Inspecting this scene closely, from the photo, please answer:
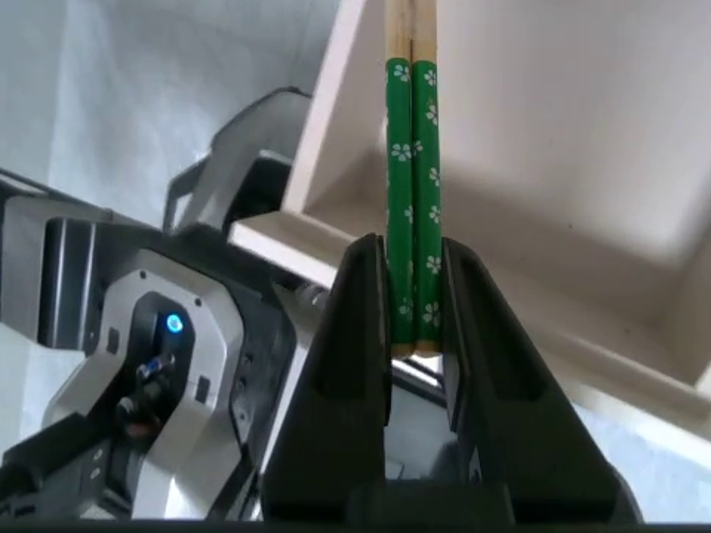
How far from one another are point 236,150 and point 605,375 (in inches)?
22.89

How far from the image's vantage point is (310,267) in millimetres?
362

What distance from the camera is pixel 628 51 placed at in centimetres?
39.7

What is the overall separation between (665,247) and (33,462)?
535 mm

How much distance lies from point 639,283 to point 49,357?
59.23 inches

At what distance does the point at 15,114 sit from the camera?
103.9cm

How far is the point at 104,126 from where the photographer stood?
1107mm

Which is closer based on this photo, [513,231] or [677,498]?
[513,231]

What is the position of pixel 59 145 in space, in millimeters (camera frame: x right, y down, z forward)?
(-710, -290, 1183)

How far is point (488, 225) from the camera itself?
1.581ft

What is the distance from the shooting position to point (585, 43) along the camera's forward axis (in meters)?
0.409

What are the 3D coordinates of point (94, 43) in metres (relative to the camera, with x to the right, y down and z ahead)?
(-0.552, -0.471, 1.035)

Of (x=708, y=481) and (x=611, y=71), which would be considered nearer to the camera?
(x=611, y=71)

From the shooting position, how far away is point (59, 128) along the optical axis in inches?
45.72

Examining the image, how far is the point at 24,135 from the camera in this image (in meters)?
1.076

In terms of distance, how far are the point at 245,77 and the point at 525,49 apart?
632 mm

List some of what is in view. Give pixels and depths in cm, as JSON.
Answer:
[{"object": "open drawer", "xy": [597, 148], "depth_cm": 43.0}]

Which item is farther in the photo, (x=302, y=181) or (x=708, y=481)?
(x=708, y=481)
